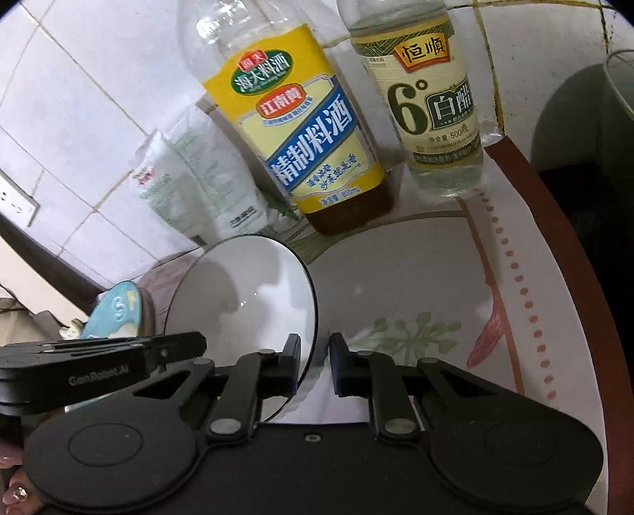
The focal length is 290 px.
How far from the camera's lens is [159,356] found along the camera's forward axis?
12.6cm

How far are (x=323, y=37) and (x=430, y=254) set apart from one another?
16.9 cm

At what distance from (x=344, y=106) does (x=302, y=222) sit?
0.13 metres

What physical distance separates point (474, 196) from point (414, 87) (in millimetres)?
98

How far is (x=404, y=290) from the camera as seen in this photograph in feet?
0.62

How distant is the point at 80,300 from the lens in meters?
0.42

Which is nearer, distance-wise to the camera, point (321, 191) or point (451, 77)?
point (451, 77)

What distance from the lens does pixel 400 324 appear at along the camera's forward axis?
0.590ft

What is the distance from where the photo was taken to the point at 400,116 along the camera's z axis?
0.17 meters

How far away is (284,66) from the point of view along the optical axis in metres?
0.14

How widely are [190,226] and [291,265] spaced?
0.15 m

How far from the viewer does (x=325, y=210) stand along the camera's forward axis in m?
0.23

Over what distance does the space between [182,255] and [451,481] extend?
38.8 cm

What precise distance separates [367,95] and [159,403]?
0.22 m

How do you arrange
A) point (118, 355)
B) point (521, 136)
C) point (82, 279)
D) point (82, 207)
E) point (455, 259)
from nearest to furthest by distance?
1. point (118, 355)
2. point (455, 259)
3. point (521, 136)
4. point (82, 207)
5. point (82, 279)

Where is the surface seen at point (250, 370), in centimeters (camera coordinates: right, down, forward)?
(-1.8, 2.9, 8.4)

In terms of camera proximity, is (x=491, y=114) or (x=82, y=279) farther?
(x=82, y=279)

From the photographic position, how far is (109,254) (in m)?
0.38

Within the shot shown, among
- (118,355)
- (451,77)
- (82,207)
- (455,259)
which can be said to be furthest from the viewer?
(82,207)

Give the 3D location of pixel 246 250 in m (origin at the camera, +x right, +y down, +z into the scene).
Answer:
(-0.039, -0.014, 0.173)

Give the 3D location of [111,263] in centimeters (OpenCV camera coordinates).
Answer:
(-32.2, -1.7, 39.6)

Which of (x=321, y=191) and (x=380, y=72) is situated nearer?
(x=380, y=72)

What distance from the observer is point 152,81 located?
0.18 m
